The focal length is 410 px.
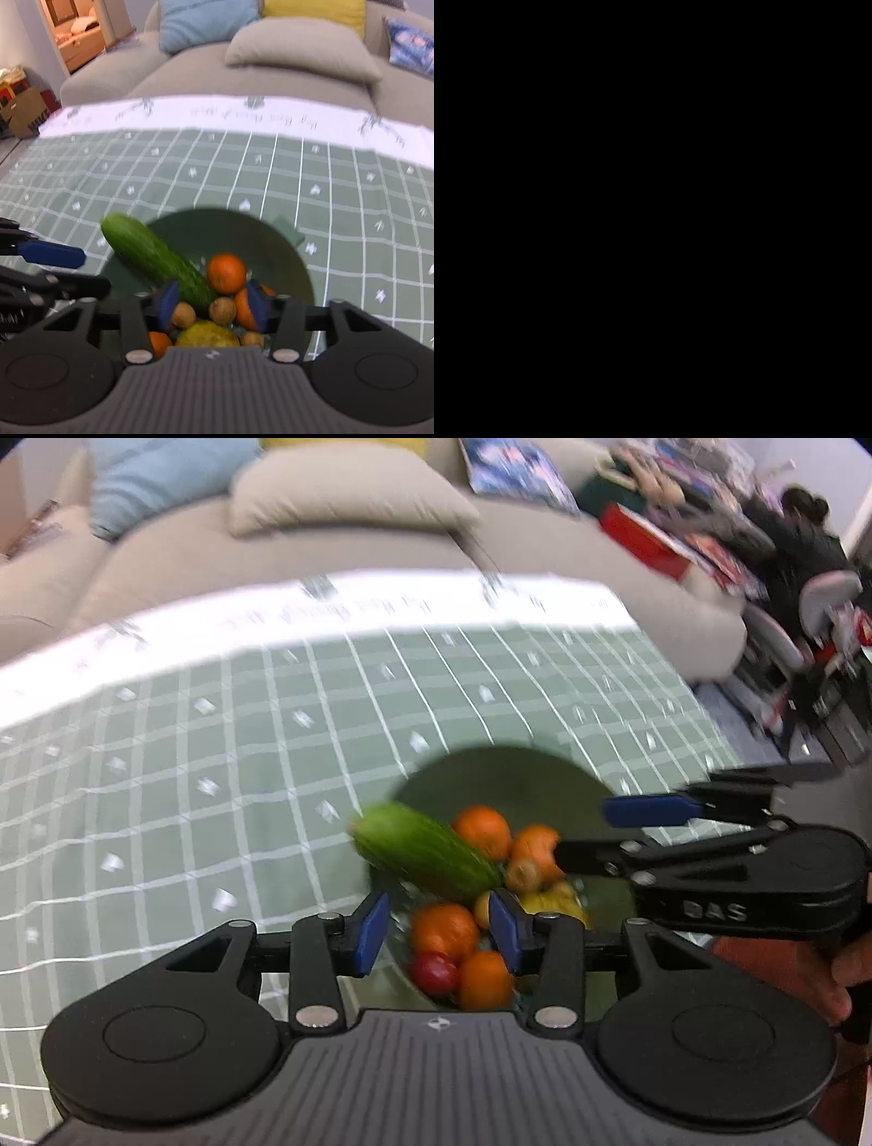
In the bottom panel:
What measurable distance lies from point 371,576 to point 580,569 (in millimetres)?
455

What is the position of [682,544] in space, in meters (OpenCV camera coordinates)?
(0.772, -0.813, 0.917)

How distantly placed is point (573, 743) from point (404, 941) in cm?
27.1

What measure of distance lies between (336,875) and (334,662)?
0.236 meters

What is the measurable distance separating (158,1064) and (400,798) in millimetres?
209

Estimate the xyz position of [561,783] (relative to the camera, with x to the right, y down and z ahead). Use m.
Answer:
(0.091, -0.013, 0.293)

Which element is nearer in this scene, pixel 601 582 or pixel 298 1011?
pixel 298 1011

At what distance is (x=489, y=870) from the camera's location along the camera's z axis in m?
0.258

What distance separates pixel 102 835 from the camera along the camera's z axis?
0.251 meters

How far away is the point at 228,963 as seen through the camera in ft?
0.236

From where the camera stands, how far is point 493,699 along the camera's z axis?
418 mm

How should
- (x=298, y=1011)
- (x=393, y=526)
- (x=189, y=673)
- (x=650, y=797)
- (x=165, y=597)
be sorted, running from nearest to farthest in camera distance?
(x=298, y=1011)
(x=650, y=797)
(x=189, y=673)
(x=165, y=597)
(x=393, y=526)

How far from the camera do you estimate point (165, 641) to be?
381 mm

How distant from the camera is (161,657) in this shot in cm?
36.5

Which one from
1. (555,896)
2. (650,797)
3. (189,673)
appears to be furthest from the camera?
(189,673)

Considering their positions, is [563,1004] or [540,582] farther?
[540,582]

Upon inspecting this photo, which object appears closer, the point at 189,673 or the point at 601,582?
the point at 189,673

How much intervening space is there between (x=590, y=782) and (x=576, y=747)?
133mm

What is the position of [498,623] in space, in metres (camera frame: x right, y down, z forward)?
(0.081, -0.240, 0.507)

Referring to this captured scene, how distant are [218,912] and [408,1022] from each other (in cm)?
24.8

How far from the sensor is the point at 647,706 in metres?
0.480

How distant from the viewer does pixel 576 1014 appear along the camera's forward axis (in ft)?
0.197

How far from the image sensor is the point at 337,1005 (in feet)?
0.208
